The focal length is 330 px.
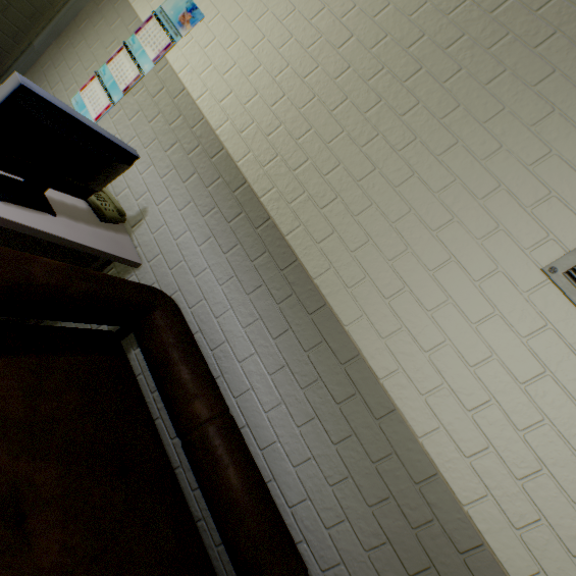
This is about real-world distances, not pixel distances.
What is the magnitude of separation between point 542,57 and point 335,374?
4.82 feet

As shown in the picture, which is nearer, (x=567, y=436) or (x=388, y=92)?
(x=567, y=436)

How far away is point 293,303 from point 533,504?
1.10 m

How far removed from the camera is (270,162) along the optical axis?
1.63 m

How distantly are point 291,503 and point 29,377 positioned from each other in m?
1.14

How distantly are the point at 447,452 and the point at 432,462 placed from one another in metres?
0.06

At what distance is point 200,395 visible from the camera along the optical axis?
140 cm

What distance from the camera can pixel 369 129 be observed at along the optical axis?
4.91 ft

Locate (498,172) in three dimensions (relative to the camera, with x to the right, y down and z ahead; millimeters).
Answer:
(803, -438, 1295)

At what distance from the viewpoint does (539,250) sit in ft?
3.95

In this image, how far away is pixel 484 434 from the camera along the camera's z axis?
1.15 metres

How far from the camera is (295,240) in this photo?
152 cm

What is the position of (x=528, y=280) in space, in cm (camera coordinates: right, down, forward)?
(86, -2, 120)

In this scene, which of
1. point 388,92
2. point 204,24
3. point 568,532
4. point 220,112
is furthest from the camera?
point 204,24

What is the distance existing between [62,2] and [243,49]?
175 cm

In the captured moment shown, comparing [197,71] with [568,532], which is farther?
[197,71]

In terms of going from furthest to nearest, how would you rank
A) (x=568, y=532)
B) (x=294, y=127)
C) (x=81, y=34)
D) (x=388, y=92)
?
(x=81, y=34) > (x=294, y=127) > (x=388, y=92) > (x=568, y=532)

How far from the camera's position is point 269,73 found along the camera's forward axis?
1.73 m

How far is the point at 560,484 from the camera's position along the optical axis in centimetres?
106

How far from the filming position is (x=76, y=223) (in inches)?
58.8

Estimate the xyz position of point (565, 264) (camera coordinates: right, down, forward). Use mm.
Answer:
(959, -78, 1161)

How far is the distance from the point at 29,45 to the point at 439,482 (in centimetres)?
369

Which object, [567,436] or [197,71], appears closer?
[567,436]
